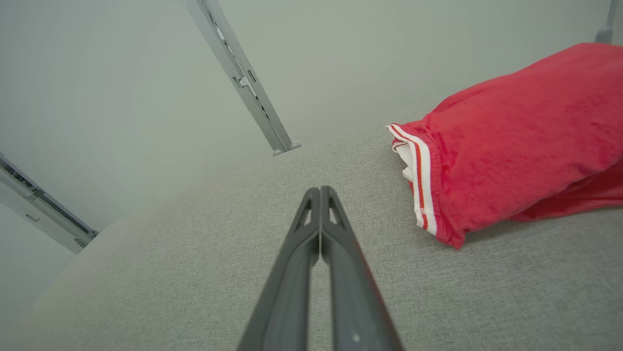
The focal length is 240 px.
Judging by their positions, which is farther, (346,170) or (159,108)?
(159,108)

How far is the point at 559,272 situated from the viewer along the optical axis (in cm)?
15.0

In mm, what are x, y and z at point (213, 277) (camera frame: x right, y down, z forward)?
(-111, 119, 273)

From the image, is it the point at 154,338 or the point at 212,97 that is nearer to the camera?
the point at 154,338

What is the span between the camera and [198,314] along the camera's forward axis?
0.796 feet

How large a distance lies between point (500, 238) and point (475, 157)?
65 millimetres

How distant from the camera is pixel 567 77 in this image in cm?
17.8

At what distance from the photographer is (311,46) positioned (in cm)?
66.2

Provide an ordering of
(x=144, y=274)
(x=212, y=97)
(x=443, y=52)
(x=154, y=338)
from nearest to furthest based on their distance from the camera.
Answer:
1. (x=154, y=338)
2. (x=144, y=274)
3. (x=443, y=52)
4. (x=212, y=97)

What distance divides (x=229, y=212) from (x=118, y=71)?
68.7cm

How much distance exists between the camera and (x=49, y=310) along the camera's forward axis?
15.39 inches

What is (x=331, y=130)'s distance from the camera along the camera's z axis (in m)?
0.802

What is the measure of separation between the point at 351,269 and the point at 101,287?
18.65 inches

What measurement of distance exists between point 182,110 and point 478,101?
812mm

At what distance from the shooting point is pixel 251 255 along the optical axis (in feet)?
0.901

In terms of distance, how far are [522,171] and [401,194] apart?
105 mm

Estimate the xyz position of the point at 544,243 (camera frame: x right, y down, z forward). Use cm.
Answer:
(16.9, 5.0, 16.6)

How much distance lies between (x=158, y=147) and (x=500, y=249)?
3.220ft

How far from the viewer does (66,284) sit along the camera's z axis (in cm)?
43.8

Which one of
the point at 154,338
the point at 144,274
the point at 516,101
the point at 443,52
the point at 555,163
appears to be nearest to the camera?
the point at 555,163

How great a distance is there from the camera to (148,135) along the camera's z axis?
83.1cm

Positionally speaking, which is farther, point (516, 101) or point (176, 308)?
point (176, 308)

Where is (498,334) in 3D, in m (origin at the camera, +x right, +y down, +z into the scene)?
(0.116, 0.099, 0.142)
